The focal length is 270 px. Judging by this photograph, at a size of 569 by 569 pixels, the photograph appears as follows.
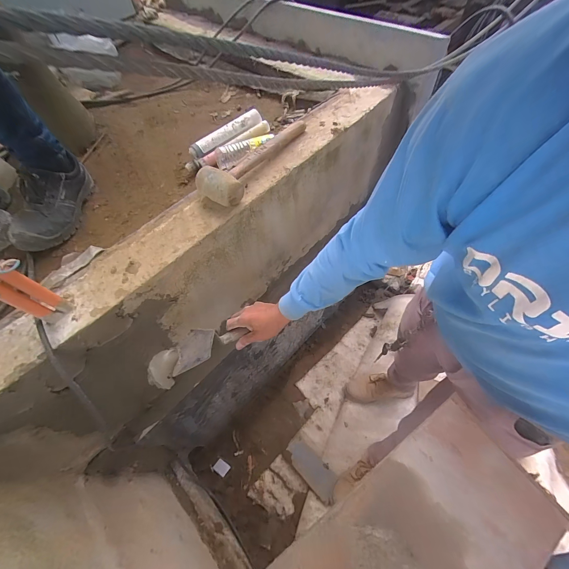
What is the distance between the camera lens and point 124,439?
2.407 ft

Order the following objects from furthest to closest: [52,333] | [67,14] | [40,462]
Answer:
[67,14] → [40,462] → [52,333]

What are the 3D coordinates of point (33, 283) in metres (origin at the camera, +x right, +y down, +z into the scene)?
(-0.393, -0.002, 0.423)

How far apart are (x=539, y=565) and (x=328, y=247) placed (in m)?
0.404

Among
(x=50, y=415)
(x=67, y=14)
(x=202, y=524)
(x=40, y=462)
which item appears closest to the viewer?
(x=50, y=415)

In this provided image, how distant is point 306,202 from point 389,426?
1007mm

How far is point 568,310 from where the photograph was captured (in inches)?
7.34

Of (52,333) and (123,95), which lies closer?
(52,333)

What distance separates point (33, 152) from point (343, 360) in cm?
134.0

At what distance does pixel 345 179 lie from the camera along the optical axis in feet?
2.939

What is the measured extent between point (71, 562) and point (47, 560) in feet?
0.184

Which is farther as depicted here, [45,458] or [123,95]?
[123,95]

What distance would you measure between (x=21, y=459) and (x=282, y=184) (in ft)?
2.611

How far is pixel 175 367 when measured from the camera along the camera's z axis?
52.7 centimetres

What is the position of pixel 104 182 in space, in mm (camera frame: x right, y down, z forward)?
(-543, -307, 816)

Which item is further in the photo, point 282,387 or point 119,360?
point 282,387

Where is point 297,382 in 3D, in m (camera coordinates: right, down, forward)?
(0.062, 0.479, 1.321)

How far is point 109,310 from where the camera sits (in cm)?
48.7

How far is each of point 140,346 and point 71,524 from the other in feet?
1.323

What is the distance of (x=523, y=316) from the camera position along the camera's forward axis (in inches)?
8.60

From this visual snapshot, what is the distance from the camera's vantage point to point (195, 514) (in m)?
0.991

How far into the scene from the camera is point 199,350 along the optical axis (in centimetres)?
53.4

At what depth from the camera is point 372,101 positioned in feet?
2.523
